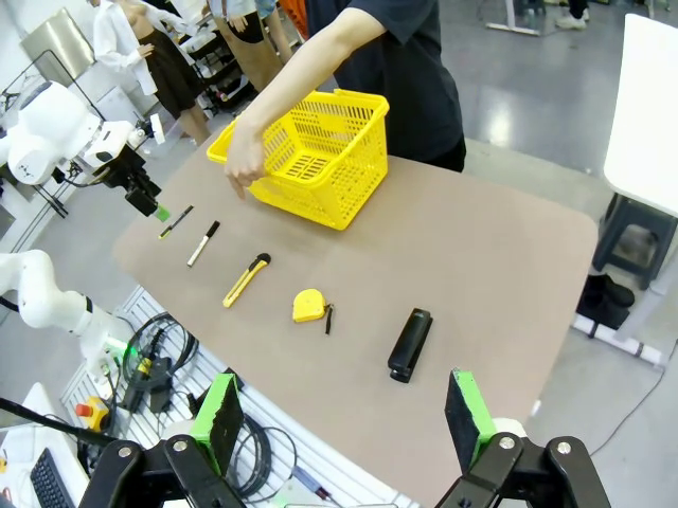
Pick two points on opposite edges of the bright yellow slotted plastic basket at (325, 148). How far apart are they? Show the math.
True size ≈ 28.4 cm
Edges: (308, 218), (342, 90)
Size in the image = √((342 - 308)² + (218 - 90)²) = 132 px
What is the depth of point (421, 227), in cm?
74.6
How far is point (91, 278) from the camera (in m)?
2.60
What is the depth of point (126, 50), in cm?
178.8
